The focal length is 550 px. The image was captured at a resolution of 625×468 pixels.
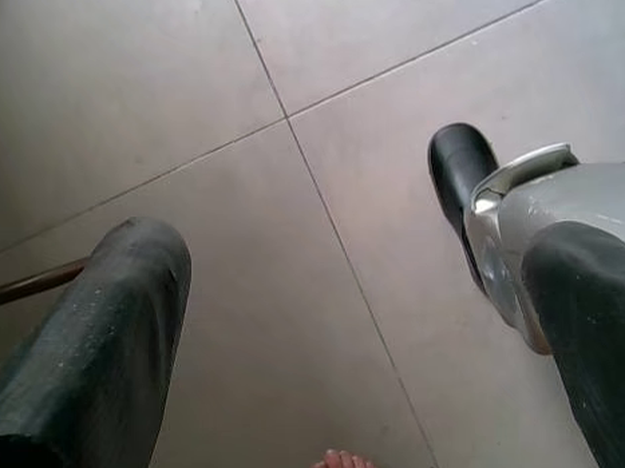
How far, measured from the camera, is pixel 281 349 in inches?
27.93

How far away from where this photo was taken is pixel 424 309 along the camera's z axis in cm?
65.9

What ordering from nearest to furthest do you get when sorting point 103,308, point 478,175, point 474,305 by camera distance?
1. point 103,308
2. point 478,175
3. point 474,305

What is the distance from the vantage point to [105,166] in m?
0.702

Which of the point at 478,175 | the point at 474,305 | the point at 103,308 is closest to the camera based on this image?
the point at 103,308

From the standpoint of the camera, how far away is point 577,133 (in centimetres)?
58.8

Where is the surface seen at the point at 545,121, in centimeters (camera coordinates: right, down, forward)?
(25.9, -12.6, 59.3)

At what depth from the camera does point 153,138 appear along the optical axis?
680 millimetres

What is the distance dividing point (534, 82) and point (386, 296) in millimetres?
298

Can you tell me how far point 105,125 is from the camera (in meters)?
0.689

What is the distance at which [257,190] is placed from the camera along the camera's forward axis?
0.671 meters

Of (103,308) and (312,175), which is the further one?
(312,175)

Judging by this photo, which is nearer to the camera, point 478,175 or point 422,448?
point 478,175

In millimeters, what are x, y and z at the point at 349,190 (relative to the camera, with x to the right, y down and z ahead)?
(46, -53, 650)

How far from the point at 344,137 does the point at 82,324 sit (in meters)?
0.590

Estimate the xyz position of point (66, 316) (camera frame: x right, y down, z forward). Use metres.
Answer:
(-0.030, 0.010, 0.068)

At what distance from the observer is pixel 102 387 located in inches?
2.44

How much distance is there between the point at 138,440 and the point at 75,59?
27.68 inches

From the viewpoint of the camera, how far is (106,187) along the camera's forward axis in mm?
709

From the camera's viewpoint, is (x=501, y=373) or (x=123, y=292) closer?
(x=123, y=292)

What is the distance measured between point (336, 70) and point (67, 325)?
0.597 metres

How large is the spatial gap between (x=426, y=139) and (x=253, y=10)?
250 millimetres

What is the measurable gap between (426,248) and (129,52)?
0.429 metres
